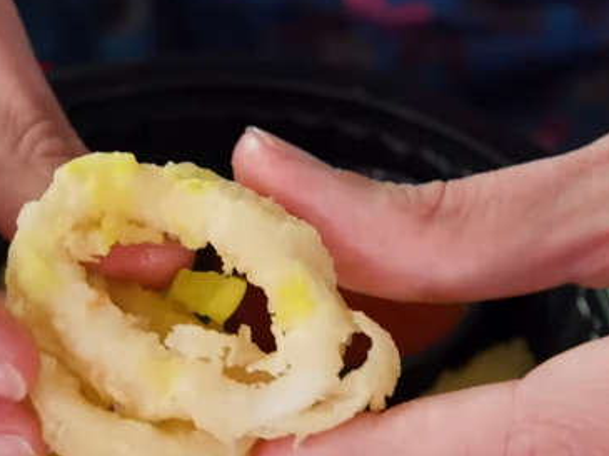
the fried calamari ring located at (191, 364) depth (from camera): 230 mm.
